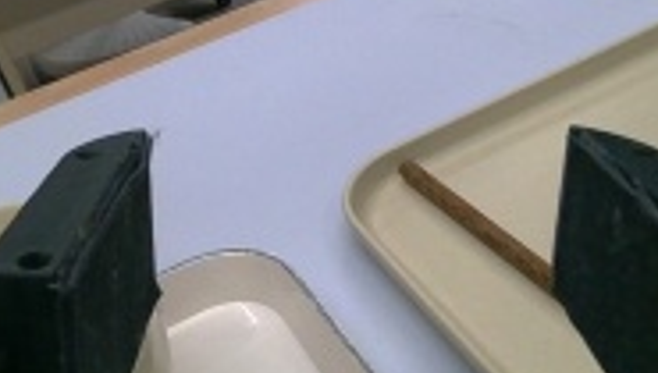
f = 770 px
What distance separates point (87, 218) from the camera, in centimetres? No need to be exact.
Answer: 8 centimetres
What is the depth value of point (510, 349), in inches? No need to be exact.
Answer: 9 inches
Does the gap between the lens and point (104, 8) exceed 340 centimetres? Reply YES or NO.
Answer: NO
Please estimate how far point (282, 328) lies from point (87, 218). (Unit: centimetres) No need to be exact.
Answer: 18 centimetres
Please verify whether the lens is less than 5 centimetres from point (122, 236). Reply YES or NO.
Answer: NO
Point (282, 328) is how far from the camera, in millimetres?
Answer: 253 millimetres
